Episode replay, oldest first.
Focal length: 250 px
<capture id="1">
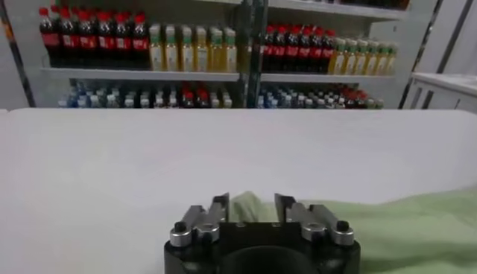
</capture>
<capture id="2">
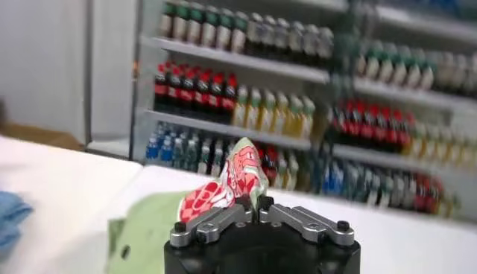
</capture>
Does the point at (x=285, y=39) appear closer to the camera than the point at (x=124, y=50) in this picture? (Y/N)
Y.
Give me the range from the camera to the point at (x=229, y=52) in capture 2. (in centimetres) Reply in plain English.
The estimated depth of the point at (x=229, y=52) in capture 2 from the camera is 124.1 centimetres.
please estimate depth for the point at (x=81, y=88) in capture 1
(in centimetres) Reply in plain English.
Looking through the camera, the point at (x=81, y=88) in capture 1 is about 134.1 centimetres away.
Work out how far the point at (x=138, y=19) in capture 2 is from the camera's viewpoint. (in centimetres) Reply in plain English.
The point at (x=138, y=19) in capture 2 lies at roughly 109.3 centimetres from the camera.
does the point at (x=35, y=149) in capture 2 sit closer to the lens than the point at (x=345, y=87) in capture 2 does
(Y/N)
Y.
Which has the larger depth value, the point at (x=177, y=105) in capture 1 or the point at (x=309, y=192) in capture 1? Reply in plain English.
Seen from the camera, of the point at (x=177, y=105) in capture 1 and the point at (x=309, y=192) in capture 1 the further one is the point at (x=177, y=105) in capture 1.
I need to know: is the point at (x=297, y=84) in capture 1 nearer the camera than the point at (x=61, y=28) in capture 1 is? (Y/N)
N.
